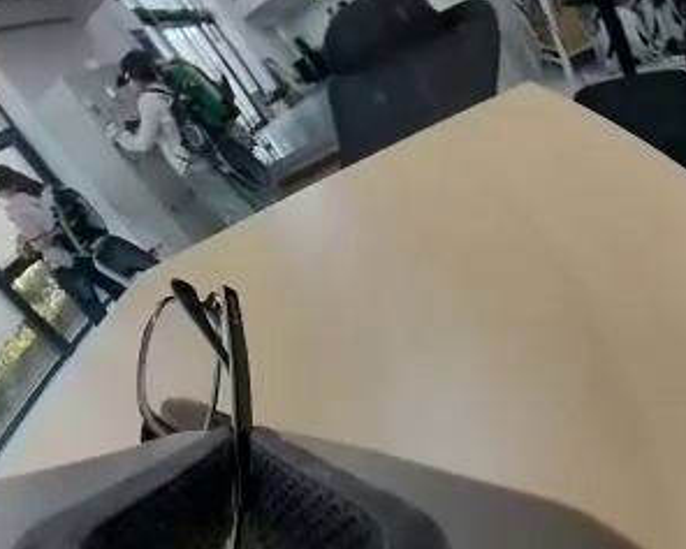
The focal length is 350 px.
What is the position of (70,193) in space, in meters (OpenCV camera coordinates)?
(-1.458, -0.447, 1.504)

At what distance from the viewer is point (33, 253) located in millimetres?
1442

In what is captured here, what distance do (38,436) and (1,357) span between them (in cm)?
180.7

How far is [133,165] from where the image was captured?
1986 mm

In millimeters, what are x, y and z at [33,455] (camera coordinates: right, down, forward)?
(-499, 324, 410)

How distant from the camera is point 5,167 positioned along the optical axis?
4.309 feet

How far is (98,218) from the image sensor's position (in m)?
1.648

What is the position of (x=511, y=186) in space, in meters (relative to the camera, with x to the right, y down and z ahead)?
(0.183, -0.092, 0.375)

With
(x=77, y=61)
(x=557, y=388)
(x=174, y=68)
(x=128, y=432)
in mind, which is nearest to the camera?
(x=557, y=388)

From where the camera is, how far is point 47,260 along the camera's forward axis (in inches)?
56.85

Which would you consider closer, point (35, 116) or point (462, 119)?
point (462, 119)

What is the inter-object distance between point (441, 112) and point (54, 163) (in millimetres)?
2681

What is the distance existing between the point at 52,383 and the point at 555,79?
401.3cm

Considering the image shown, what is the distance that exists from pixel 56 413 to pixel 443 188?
29.01 inches

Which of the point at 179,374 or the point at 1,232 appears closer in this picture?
the point at 179,374

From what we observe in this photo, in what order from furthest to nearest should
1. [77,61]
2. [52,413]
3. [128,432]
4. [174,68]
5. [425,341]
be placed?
1. [174,68]
2. [77,61]
3. [52,413]
4. [128,432]
5. [425,341]

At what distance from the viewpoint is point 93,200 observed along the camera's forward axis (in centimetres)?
214.7

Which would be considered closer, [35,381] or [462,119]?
[462,119]

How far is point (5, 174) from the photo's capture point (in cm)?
130.0

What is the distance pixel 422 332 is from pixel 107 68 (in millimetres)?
2839

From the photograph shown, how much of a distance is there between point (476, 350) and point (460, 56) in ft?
2.024

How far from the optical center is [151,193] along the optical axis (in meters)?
2.097

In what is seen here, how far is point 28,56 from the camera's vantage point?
1.700 m
